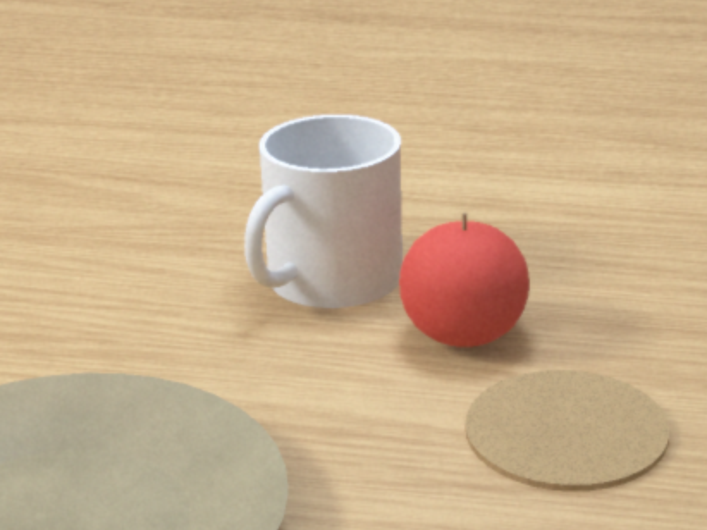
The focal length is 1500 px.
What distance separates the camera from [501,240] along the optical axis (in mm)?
823

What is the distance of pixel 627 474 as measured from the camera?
2.387ft

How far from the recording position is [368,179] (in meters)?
0.857

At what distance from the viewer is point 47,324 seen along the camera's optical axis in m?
0.883

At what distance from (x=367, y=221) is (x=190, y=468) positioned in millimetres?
201

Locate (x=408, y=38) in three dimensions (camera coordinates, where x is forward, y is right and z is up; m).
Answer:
(1.300, 0.048, 0.196)

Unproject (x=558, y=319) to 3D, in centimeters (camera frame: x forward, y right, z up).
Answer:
(86.9, 11.9, -3.1)

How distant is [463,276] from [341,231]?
94 millimetres

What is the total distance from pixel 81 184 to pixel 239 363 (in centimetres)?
27.5

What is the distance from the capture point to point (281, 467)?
2.349ft

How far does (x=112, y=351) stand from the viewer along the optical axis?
0.853m

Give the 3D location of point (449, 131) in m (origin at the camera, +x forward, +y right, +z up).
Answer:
(1.117, 0.072, 0.099)

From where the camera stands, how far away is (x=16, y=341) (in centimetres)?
86.7

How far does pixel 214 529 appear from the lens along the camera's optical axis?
0.693 metres

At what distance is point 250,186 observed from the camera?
1043 millimetres
